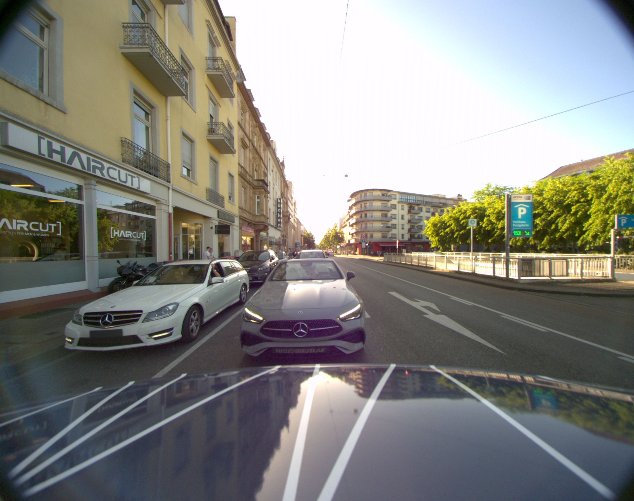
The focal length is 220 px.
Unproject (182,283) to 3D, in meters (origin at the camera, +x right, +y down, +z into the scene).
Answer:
(-3.40, 0.76, 5.58)

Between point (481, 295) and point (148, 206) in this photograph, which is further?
point (148, 206)

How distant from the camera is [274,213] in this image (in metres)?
35.6

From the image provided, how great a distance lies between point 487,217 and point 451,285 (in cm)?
2054

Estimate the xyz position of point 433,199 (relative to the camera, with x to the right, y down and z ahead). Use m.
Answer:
(36.19, -16.79, 69.93)

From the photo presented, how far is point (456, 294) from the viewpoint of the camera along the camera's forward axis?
329 inches

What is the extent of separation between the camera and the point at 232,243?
708 inches

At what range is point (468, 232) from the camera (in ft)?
92.2

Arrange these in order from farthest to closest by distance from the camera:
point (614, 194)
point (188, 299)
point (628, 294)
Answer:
point (614, 194) > point (628, 294) > point (188, 299)

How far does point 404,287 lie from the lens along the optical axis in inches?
382

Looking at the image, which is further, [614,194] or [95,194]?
[614,194]

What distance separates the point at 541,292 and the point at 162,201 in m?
15.5

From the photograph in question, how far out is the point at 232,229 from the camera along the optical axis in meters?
17.9

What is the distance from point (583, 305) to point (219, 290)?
1040cm

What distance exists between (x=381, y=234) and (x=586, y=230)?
4629 cm

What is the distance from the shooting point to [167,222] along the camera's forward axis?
9.98m

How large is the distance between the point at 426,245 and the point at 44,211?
244 feet

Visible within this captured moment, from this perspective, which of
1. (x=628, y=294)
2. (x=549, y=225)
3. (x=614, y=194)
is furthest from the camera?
(x=549, y=225)

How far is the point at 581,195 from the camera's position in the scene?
16.5m

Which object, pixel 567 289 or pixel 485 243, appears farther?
pixel 485 243

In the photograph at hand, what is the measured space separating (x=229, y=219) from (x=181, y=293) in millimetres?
13668

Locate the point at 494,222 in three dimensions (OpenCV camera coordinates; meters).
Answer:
(19.03, -3.29, 23.99)

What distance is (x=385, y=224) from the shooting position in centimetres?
6255
